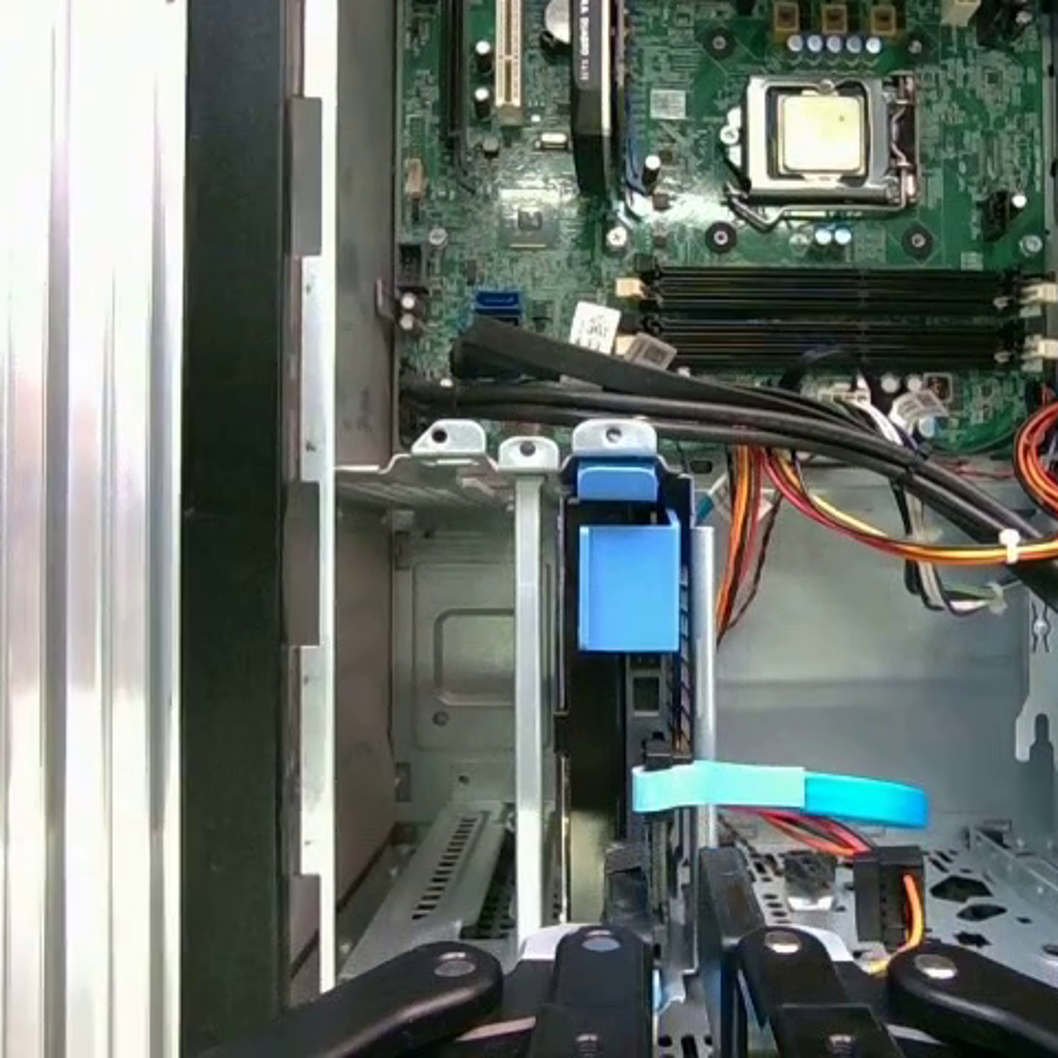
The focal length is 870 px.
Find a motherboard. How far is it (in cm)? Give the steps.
Position in the image: (779, 188)
Endpoints: (397, 225), (1043, 225)
Size in pixels = 1043 − 397 = 646 px
Real size ≈ 24.3 cm
Distance = focal length × real size ÷ size in pixels = 870 × 24.3 ÷ 646 = 32.7 cm
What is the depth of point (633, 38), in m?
0.33
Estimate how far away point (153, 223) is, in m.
0.33
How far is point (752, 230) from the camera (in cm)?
32.5
